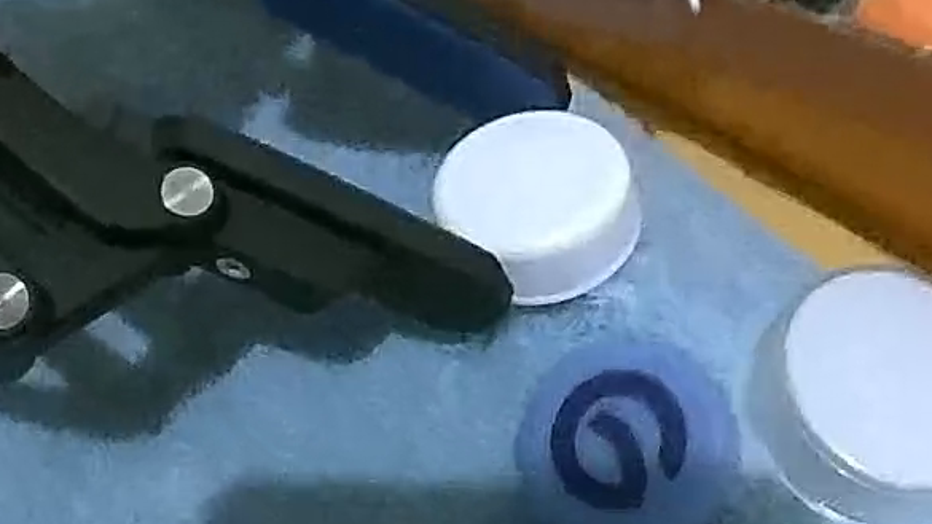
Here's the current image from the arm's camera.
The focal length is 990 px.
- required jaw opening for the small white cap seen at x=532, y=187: 31 mm
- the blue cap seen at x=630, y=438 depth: 139 mm
